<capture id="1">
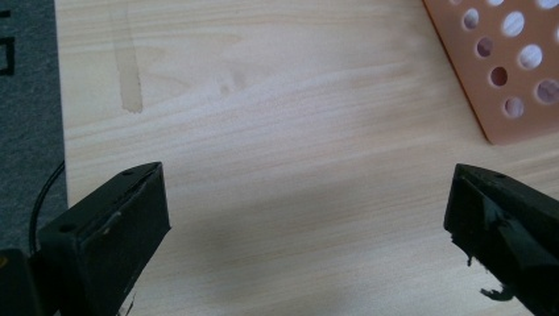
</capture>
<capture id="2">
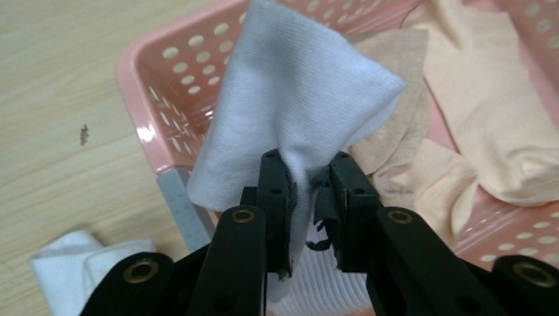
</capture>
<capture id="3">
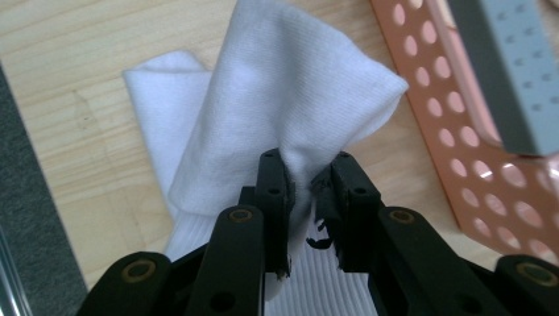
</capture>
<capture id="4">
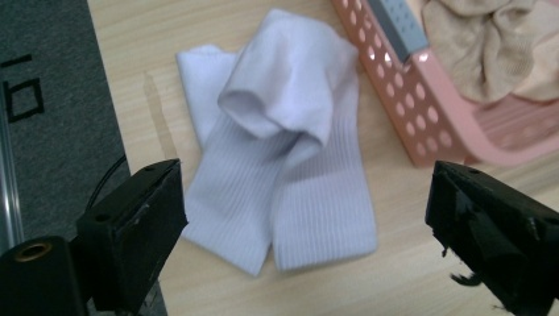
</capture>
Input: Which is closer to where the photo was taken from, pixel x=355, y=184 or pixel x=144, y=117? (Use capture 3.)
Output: I'd say pixel x=355, y=184.
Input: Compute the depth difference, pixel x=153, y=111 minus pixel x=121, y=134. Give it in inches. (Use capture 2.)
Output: Something like -3.2 inches.
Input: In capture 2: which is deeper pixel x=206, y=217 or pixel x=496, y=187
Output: That would be pixel x=496, y=187.
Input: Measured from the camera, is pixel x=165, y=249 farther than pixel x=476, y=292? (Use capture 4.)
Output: no
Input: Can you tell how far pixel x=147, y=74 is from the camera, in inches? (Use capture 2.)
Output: Looks like 5.8 inches.
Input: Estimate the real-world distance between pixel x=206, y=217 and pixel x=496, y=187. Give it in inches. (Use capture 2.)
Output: Best guess: 8.2 inches.
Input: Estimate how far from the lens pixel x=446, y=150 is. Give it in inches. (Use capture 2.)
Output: Estimated at 8.3 inches.
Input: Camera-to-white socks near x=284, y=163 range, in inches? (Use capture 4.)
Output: I'd say 8.3 inches.
